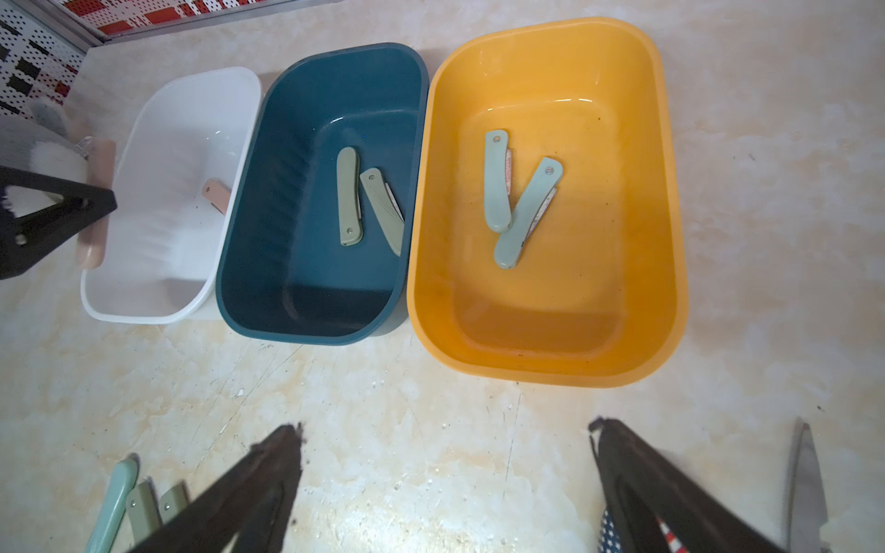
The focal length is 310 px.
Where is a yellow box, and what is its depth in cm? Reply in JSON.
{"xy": [573, 319], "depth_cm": 24.2}
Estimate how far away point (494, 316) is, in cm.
25.7
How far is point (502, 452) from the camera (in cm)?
23.3
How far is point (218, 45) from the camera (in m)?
0.46
